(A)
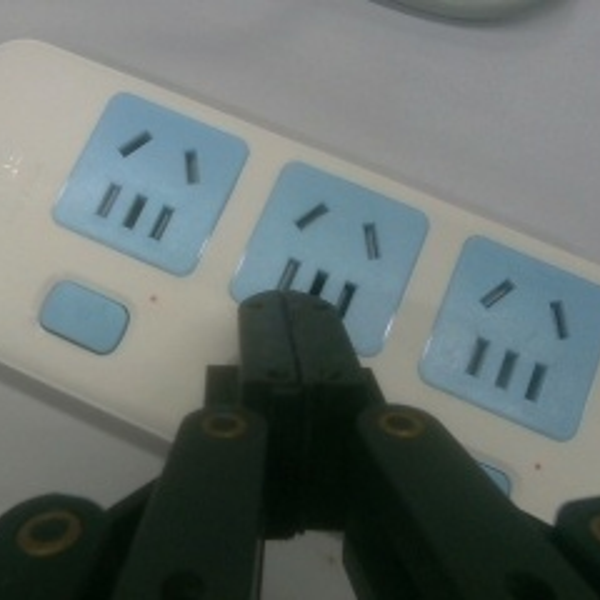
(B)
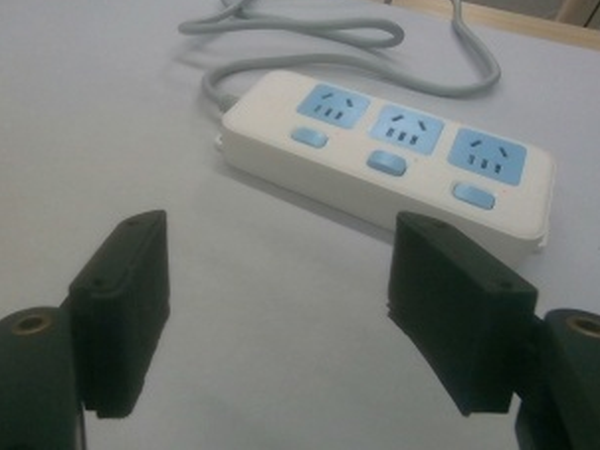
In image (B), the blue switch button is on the right.
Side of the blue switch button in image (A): left.
